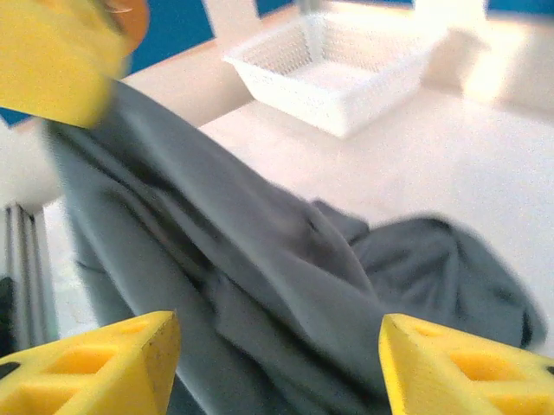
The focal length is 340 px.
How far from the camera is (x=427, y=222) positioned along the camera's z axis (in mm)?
388

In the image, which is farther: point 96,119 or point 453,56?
point 453,56

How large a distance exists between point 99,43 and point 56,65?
0.068 feet

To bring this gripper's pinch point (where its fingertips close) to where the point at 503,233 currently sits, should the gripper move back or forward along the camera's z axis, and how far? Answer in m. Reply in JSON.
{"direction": "forward", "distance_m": 0.277}

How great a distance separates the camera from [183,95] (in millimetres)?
707

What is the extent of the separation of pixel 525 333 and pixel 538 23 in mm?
403

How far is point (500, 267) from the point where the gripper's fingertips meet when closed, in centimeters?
33.4

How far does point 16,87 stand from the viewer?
3.29 inches

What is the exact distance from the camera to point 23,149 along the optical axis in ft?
1.955

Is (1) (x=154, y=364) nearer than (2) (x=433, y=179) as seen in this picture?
Yes

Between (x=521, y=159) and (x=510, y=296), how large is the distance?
0.226 metres

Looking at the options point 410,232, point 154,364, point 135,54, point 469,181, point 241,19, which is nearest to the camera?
point 154,364

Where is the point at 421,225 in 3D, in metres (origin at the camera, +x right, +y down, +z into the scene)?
(0.168, 0.020, 0.389)

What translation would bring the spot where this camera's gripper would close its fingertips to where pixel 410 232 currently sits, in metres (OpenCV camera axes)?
(0.153, -0.005, 0.294)

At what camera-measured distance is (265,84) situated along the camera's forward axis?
1.991 feet

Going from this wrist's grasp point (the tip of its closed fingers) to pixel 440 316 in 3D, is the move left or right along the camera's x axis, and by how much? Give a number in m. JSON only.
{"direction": "right", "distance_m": 0.143}

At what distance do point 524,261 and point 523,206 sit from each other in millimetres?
82

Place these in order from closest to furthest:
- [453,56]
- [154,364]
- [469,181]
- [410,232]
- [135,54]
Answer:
[154,364] → [410,232] → [469,181] → [453,56] → [135,54]

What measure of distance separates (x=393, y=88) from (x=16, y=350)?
623 mm

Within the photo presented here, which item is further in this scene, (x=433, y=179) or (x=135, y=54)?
(x=135, y=54)

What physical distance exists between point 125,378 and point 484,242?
0.397m

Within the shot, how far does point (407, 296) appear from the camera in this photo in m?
0.320

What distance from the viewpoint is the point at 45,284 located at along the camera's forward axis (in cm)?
47.0

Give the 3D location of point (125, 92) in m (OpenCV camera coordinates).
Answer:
(-0.043, -0.033, 0.097)

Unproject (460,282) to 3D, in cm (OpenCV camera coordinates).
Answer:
(17.8, 7.2, 32.3)

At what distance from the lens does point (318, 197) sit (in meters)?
0.473

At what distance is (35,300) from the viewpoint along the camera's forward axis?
0.452m
